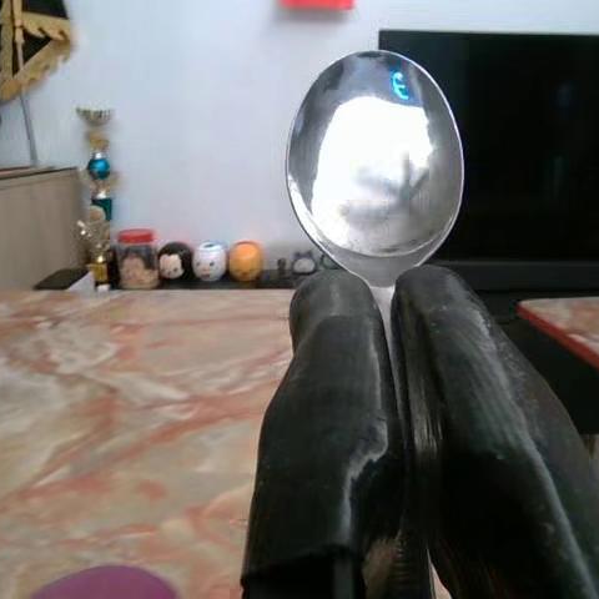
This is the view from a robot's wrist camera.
Would you mind estimating how wide the spoon @ (374, 157) is? (Unit: centimetres) Round it. Answer in a sentence.
For the spoon @ (374, 157), the width is 4 centimetres.
Depth of the spoon @ (374, 157) from the viewer? (Unit: centimetres) Round it. Answer in a sentence.
The spoon @ (374, 157) is at a depth of 11 centimetres.
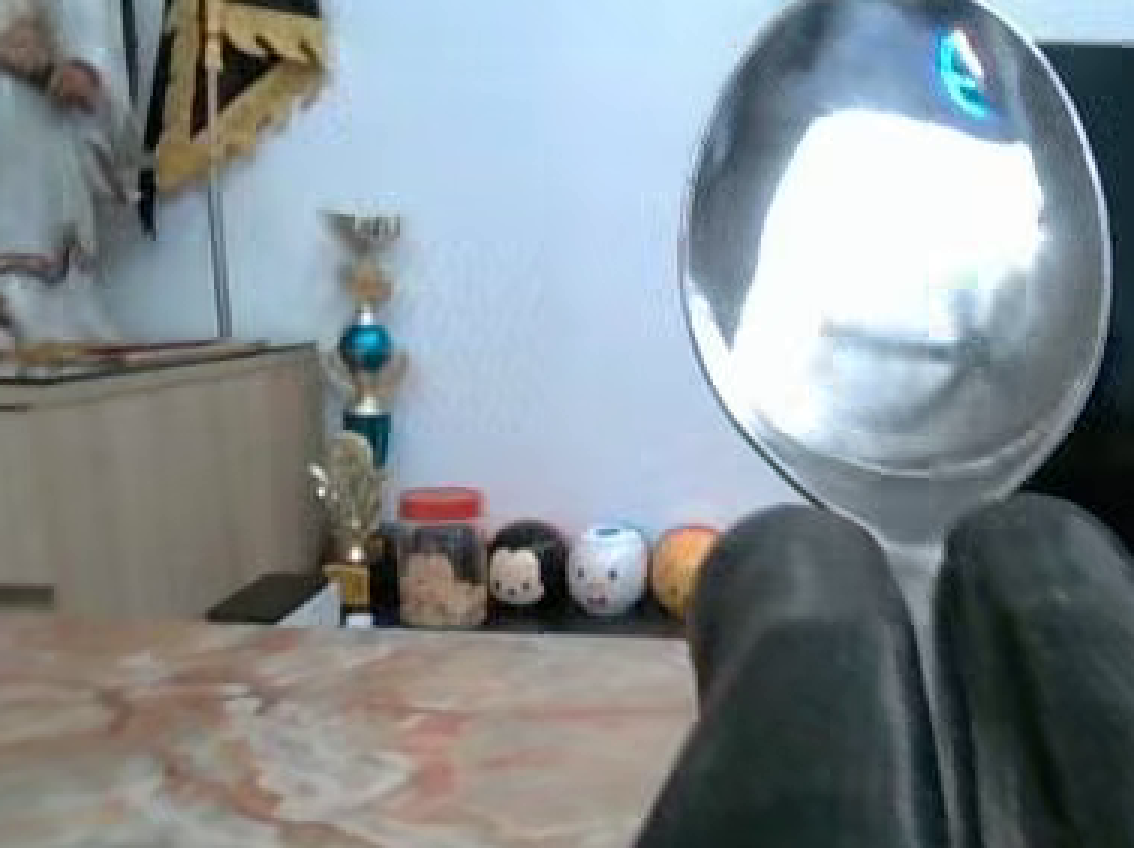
Depth of the spoon @ (894, 230) from the viewer? (Unit: centimetres) Round it. Answer in a sentence.
The spoon @ (894, 230) is at a depth of 11 centimetres.
